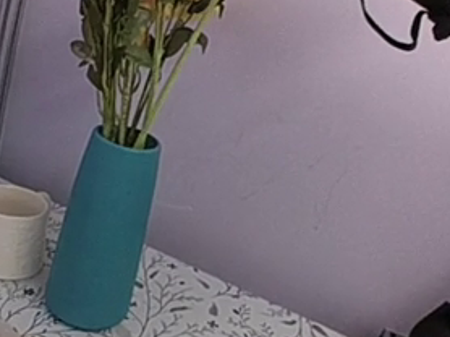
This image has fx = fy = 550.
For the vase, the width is 8.3 cm.
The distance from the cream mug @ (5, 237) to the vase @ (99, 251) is 13.2 cm.
